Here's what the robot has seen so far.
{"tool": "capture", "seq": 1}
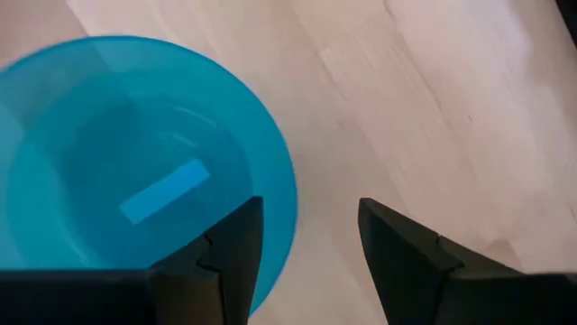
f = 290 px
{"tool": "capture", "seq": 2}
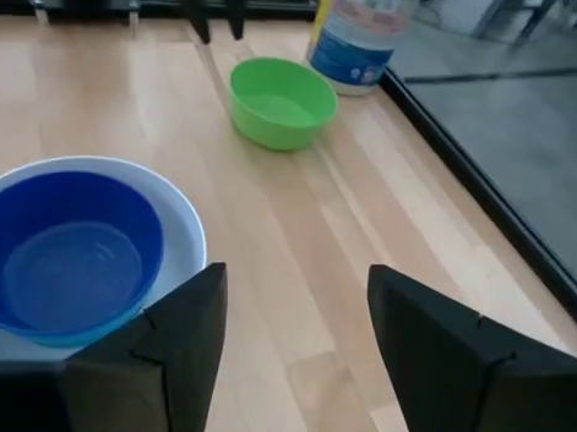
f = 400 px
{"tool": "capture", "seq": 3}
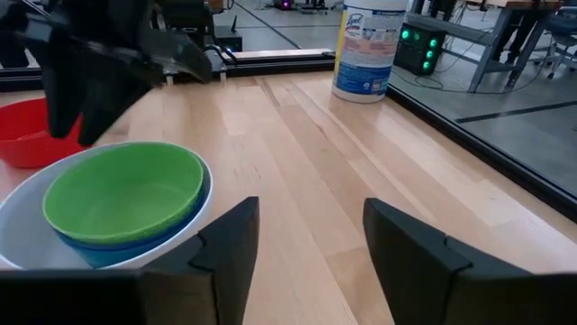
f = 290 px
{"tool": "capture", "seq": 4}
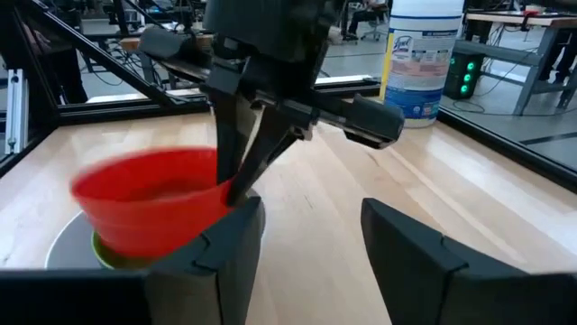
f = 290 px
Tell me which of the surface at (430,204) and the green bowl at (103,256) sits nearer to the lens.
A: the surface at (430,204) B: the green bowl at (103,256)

B

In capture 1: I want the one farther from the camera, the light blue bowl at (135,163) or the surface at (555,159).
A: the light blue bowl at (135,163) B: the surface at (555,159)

B

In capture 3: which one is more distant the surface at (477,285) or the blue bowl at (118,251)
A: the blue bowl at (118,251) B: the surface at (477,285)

A

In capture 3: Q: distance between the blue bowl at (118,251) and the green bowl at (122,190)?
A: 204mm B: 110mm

B

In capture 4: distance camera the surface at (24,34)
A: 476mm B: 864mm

A

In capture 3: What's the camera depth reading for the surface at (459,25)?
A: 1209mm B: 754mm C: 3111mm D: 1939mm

C

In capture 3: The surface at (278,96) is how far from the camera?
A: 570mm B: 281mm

A

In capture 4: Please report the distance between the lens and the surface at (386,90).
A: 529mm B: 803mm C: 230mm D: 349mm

A

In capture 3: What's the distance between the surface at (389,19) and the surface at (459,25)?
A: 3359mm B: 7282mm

A

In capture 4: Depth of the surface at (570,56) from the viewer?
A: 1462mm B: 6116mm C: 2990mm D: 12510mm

C

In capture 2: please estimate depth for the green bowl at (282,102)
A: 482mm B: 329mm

A

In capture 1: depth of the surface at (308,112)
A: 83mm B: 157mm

B

